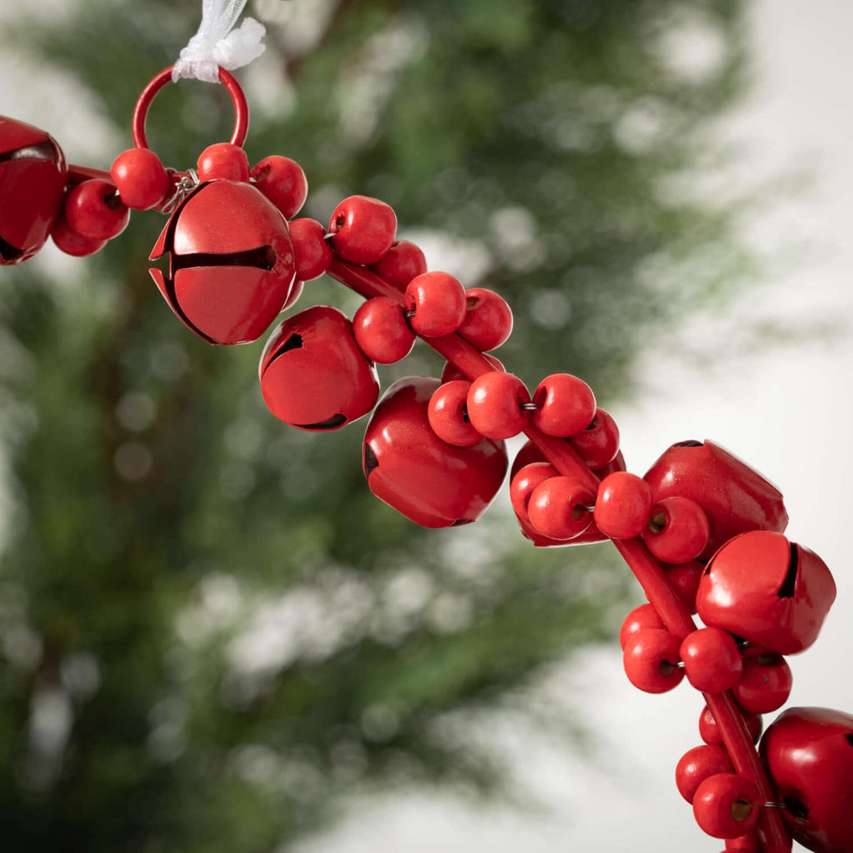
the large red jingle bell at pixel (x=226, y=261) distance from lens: 19.4 cm
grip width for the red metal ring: 1.9 cm
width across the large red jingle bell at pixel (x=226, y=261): 2.4 cm
